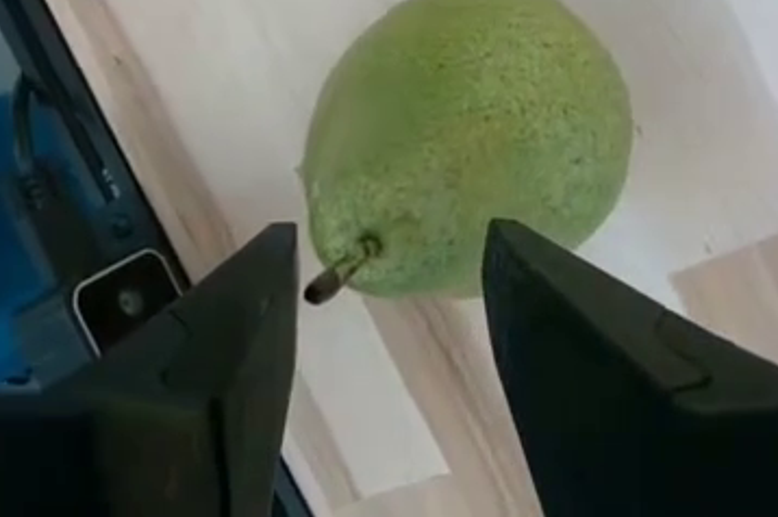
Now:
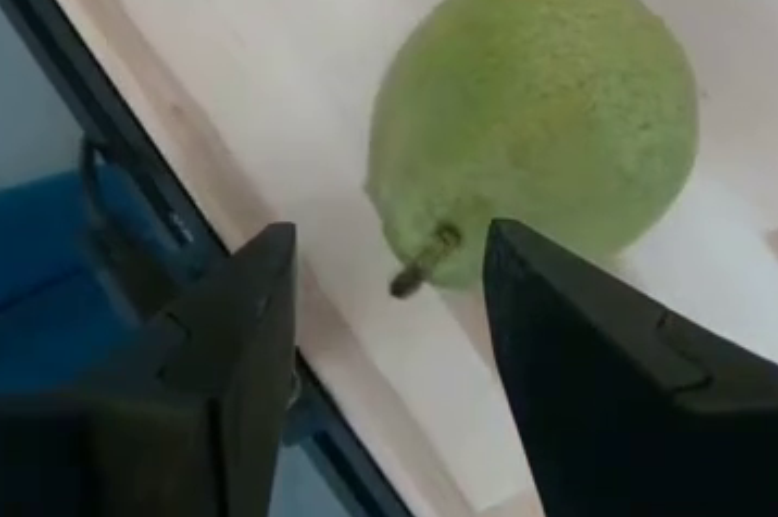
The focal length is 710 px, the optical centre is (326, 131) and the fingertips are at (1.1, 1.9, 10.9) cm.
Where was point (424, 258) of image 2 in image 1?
[343, 264]
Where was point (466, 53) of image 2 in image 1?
[416, 63]
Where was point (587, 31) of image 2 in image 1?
[539, 59]
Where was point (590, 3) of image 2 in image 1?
[545, 30]
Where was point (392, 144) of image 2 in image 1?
[329, 142]
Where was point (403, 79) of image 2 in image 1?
[351, 77]
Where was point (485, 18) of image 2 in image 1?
[441, 30]
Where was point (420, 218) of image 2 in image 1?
[346, 222]
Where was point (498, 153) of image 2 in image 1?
[432, 169]
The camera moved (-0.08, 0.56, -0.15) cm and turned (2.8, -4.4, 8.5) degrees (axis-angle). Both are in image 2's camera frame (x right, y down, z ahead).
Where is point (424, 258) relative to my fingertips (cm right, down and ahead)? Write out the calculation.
In image 1: (343, 264)
Lens distortion: small
With the camera's turn undone = (343, 264) rotated by (-2.8, 4.4, -8.5) degrees = (420, 293)
Disparity in y = 293 − 258 = 35 px
Pixels from centre = 293 − 131 = 162 px
Depth = (focal length × move down − pixels from centre × move ahead) / disparity = (710 × 0.56 − 162 × (-0.15)) / 35 = (397.6 − (-24.3)) / 35 = 421.9 / 35 = 12.1 cm
Right of the camera = (x − centre x) × depth / focal length = (424 − 326) × 12.1 / 710 = 1.7 cm
Down from the camera = (y − centre y) × depth / focal length = (258 − 131) × 12.1 / 710 = 2.2 cm
From the fingertips = (right, down, depth) − fingertips = (1.7, 2.2, 12.1) − (1.1, 1.9, 10.9) = (0.6, 0.3, 1.2) cm
Between the fingers? maybe
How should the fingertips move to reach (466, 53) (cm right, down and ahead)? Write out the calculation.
In image 1: (416, 63)
Lens distortion: small
With the camera's turn undone = (416, 63) rotated by (-2.8, 4.4, -8.5) degrees = (463, 80)
Disparity in y = 80 − 53 = 27 px
Pixels from centre = 80 − 131 = -51 px
Depth = (focal length × move down − pixels from centre × move ahead) / disparity = (710 × 0.56 − (-51) × (-0.15)) / 27 = (397.6 − 7.65) / 27 = 389.95 / 27 = 14.4 cm
Right of the camera = (x − centre x) × depth / focal length = (466 − 326) × 14.4 / 710 = 2.8 cm
Down from the camera = (y − centre y) × depth / focal length = (53 − 131) × 14.4 / 710 = -1.6 cm
From the fingertips = (right, down, depth) − fingertips = (2.8, -1.6, 14.4) − (1.1, 1.9, 10.9) = (1.7, -3.5, 3.5) cm
Between the fingers? no
